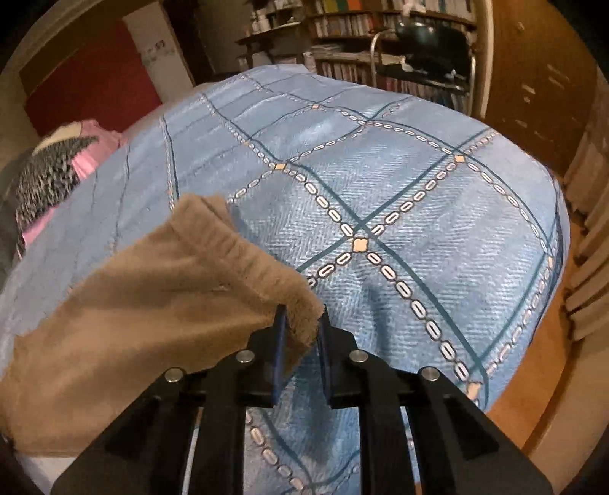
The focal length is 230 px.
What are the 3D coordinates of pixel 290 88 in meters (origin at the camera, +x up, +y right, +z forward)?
(0.354, -0.024, 0.415)

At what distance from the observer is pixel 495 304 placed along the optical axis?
10.1 cm

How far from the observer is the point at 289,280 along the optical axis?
12.7 centimetres

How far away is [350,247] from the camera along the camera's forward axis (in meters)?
0.15

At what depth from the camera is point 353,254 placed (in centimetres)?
15.2

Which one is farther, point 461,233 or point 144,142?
point 144,142

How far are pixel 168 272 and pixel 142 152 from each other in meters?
0.49

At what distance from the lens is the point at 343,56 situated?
1.57 metres

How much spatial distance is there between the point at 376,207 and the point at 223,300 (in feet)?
0.41

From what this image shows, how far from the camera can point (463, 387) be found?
3.42 inches

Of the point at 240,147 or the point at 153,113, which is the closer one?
the point at 240,147

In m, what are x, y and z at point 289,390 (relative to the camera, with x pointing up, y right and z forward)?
(-0.081, -0.007, 0.120)

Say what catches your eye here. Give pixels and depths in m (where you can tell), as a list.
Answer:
- pants [152, 305]
- bedspread [419, 229]: 0.146 m
- chair [423, 50]

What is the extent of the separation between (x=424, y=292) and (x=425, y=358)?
3.9 centimetres

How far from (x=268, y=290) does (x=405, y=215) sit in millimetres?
108

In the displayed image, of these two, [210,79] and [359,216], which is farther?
[210,79]

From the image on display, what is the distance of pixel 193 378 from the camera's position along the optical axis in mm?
66

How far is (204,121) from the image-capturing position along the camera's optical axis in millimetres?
425
